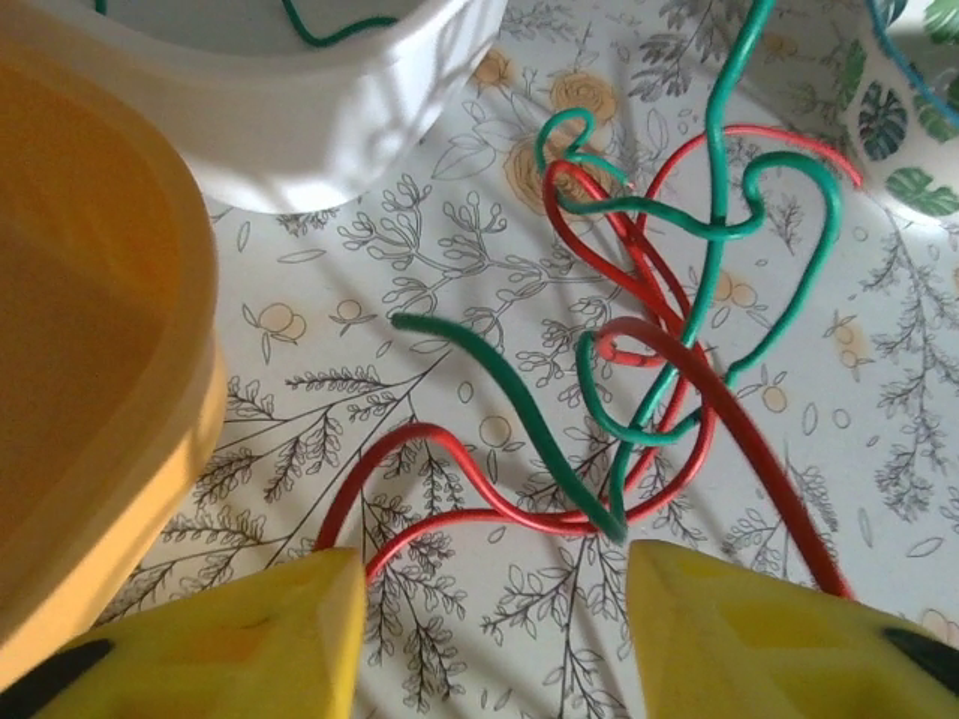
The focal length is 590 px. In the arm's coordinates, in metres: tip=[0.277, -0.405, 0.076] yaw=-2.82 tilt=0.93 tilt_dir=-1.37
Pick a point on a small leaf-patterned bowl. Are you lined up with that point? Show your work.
Small leaf-patterned bowl: pixel (896, 101)
Spot straight below the gripper: (460, 602)
Error right in the image ≈ 0.128 m
Error up in the image ≈ 0.139 m
Image right, in the arm's axes = (cos(yaw), sin(yaw)) = (cos(-2.82), sin(-2.82)) = (-0.949, -0.316)
Image up, in the arm's axes = (-sin(yaw), cos(yaw)) = (0.316, -0.949)
Move = error right * image right + error up * image up = 0.128 * (-0.949, -0.316) + 0.139 * (0.316, -0.949) = (-0.078, -0.172) m
Goal = tip + move = (0.277, -0.405) + (-0.078, -0.172) = (0.199, -0.577) m
Length of the move = sqrt((-0.078)^2 + (-0.172)^2) = 0.189 m
Lined up (within 0.02 m)? 0.189 >= 0.02, so no
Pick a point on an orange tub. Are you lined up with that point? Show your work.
Orange tub: pixel (111, 370)
Spot straight below the gripper: (460, 602)
Error right in the image ≈ -0.091 m
Error up in the image ≈ 0.053 m
Image right, in the arm's axes = (cos(yaw), sin(yaw)) = (cos(-2.82), sin(-2.82)) = (-0.949, -0.316)
Image up, in the arm's axes = (-sin(yaw), cos(yaw)) = (0.316, -0.949)
Move = error right * image right + error up * image up = -0.091 * (-0.949, -0.316) + 0.053 * (0.316, -0.949) = (0.103, -0.022) m
Goal = tip + move = (0.277, -0.405) + (0.103, -0.022) = (0.380, -0.427) m
Length of the move = sqrt(0.103^2 + (-0.022)^2) = 0.105 m
Lined up (within 0.02 m)? 0.105 >= 0.02, so no
